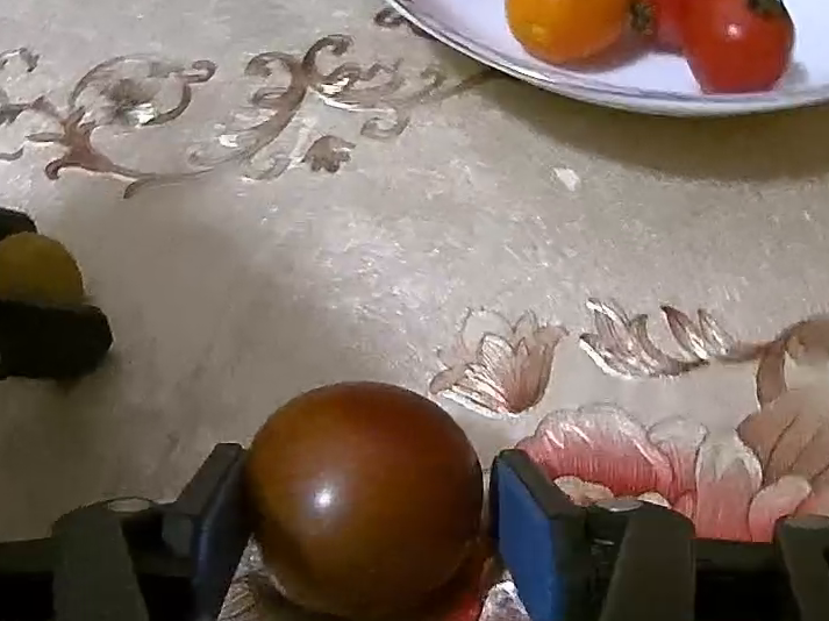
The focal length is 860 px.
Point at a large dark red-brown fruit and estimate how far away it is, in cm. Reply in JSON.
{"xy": [365, 495], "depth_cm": 11.9}
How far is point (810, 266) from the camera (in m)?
0.189
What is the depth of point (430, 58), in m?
0.240
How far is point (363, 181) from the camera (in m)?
0.217
